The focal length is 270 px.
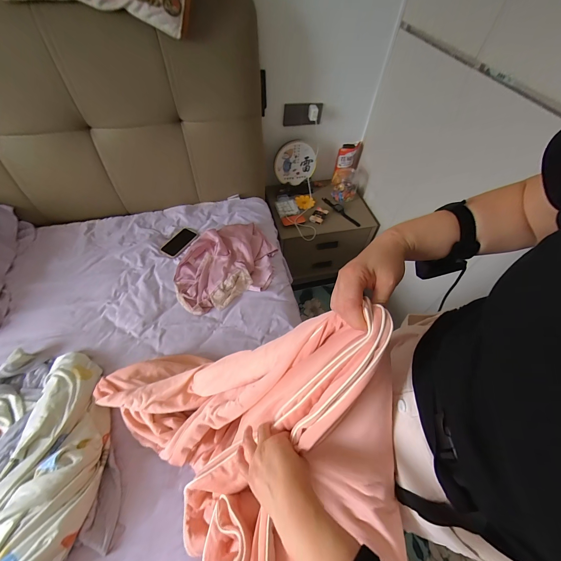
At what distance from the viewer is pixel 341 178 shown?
1.38 metres

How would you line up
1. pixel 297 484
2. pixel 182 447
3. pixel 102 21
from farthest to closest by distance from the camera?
pixel 102 21
pixel 182 447
pixel 297 484

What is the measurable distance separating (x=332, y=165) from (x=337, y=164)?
0.06m

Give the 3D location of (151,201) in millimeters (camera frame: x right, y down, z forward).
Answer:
(-527, -325, 1092)

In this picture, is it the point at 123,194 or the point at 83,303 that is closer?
the point at 83,303

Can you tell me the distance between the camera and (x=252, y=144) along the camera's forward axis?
1.20m

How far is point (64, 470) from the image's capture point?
0.56 m

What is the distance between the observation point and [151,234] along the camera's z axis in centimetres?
105.2

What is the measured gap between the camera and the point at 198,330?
845mm

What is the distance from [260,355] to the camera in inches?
21.08

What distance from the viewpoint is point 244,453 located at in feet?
1.31

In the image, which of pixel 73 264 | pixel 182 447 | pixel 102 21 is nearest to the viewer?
pixel 182 447

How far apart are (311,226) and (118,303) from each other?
2.811 ft

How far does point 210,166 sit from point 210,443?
1082 mm

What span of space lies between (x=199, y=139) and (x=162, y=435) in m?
1.01

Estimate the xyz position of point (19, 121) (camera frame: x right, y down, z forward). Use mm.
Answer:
(-781, -474, 796)

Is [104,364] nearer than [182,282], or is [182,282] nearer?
[104,364]

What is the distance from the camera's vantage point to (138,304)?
2.896 ft

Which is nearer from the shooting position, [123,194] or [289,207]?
[123,194]

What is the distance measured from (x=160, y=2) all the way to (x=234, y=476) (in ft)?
3.45

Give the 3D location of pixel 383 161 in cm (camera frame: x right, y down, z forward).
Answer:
(52.6, -60.8, 136.4)

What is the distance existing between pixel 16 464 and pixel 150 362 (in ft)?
1.04

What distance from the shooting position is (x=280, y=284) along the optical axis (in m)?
0.96
